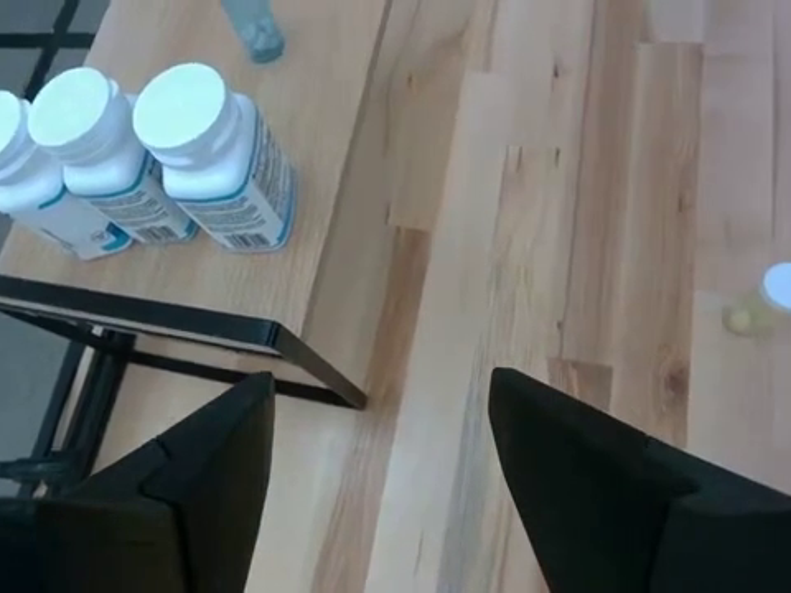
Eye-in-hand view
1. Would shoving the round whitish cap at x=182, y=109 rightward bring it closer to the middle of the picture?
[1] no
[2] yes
[2] yes
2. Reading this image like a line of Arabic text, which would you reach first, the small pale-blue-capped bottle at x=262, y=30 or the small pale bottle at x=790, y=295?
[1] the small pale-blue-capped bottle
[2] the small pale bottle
[2] the small pale bottle
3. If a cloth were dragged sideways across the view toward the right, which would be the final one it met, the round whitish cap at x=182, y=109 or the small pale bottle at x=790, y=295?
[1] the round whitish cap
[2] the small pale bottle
[2] the small pale bottle
